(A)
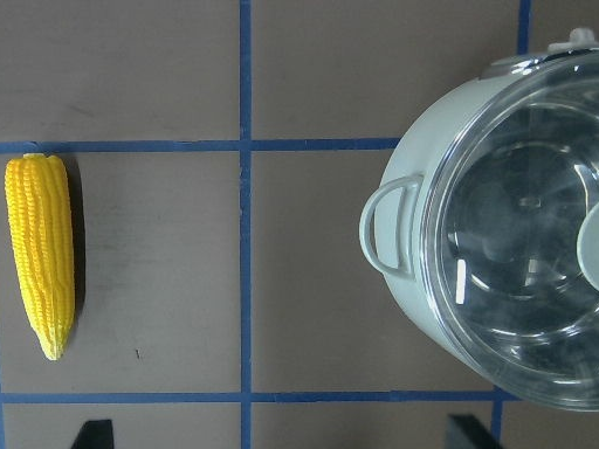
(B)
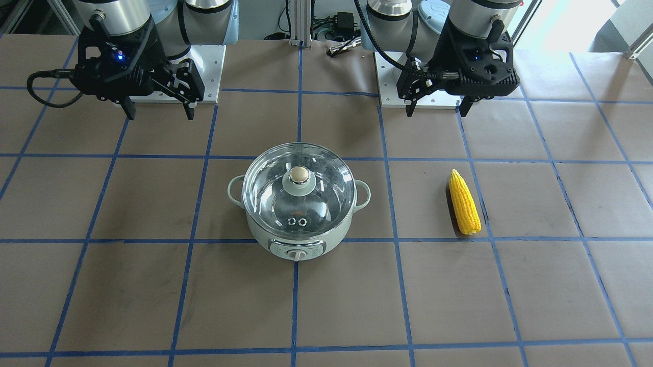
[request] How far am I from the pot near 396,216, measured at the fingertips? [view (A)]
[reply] Around 27.3 centimeters to the pot near 396,216.
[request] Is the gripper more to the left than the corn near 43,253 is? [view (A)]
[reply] no
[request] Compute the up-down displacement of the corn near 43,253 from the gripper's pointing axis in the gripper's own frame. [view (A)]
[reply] Target offset 1.1 centimeters up.
